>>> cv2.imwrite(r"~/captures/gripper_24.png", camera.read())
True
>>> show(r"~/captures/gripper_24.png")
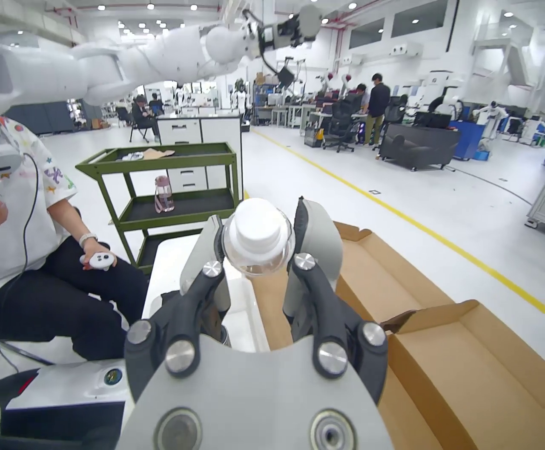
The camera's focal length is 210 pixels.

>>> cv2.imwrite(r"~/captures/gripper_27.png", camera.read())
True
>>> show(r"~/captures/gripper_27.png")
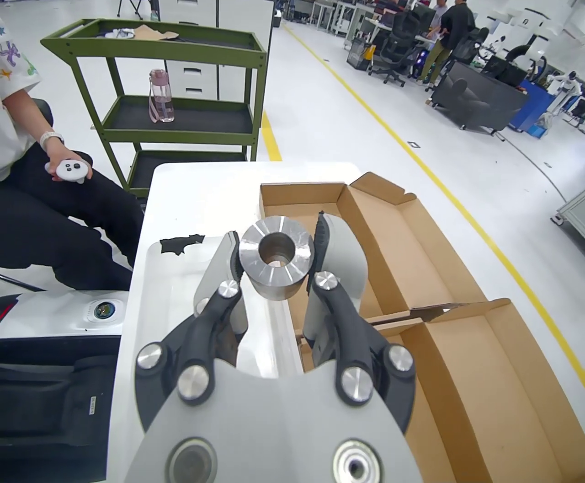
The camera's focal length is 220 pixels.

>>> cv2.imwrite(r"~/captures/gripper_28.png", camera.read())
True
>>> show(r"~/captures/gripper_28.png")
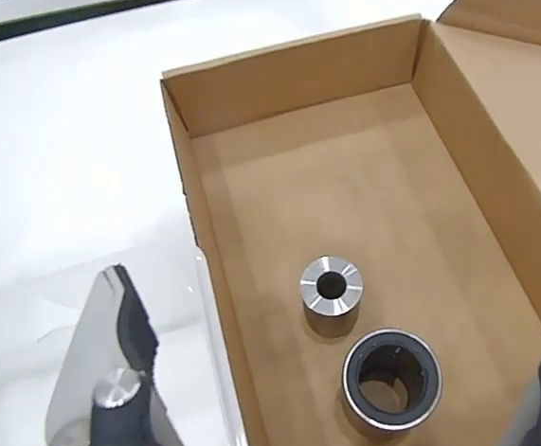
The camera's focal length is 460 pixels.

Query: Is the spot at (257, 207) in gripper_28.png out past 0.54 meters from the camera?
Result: No
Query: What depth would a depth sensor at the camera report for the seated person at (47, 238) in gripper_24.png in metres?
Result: Approximately 0.62 meters.
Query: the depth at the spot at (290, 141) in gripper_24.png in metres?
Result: Around 4.39 meters.
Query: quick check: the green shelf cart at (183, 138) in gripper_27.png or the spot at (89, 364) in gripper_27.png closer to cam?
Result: the spot at (89, 364) in gripper_27.png
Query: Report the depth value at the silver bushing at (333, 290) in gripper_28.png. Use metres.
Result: 0.28 meters.
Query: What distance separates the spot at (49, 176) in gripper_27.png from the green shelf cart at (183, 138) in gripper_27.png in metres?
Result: Straight line: 0.48 meters.
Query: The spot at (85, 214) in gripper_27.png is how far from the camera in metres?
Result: Roughly 0.60 meters from the viewpoint.
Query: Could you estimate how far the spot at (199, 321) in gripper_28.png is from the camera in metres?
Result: That's 0.32 meters.
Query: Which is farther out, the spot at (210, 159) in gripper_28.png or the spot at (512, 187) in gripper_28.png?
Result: The spot at (210, 159) in gripper_28.png lies farther out.
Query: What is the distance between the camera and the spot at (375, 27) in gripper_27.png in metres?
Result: That's 2.96 meters.
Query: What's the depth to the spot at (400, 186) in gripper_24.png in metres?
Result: Depth: 2.34 meters.
